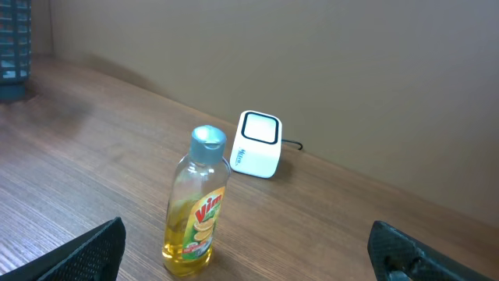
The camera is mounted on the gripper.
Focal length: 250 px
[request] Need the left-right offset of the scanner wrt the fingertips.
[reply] right by 19mm
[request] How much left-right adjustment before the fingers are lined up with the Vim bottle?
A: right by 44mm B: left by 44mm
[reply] B
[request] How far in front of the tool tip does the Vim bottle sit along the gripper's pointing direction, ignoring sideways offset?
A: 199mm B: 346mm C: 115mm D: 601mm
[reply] C
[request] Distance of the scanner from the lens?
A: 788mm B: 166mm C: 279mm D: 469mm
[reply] D
